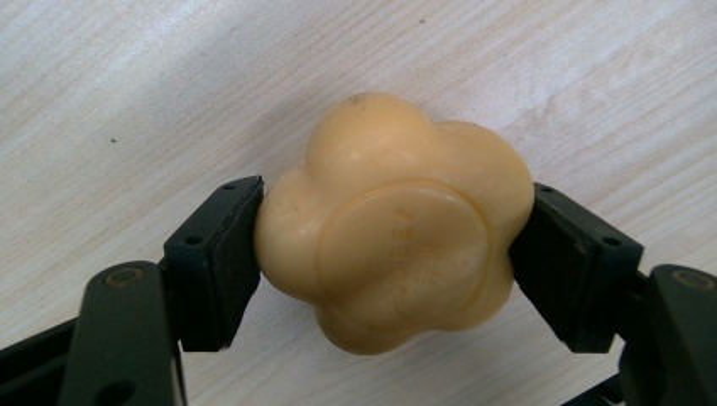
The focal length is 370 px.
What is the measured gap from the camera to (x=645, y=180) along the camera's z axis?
121 mm

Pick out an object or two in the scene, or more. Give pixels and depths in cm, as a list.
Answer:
- yellow soap (393, 224): 7.5 cm

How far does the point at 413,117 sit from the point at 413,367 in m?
0.10

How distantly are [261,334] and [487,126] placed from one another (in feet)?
0.34

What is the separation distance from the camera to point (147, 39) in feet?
0.34

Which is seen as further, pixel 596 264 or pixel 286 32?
pixel 286 32

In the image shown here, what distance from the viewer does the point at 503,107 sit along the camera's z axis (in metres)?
0.11

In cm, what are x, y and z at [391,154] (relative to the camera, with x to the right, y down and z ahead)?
(0.6, -1.0, 7.3)

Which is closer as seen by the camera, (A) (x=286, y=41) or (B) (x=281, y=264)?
(B) (x=281, y=264)

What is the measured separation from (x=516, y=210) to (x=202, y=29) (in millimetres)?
96

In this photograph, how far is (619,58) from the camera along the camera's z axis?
110mm

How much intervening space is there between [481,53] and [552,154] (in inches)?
1.56

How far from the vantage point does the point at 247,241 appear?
85 mm

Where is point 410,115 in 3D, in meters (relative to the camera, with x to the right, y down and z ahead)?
(0.011, -0.018, 0.077)

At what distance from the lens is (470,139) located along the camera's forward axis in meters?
0.08

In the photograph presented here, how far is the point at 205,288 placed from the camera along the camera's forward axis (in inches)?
2.74

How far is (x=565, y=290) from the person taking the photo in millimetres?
77
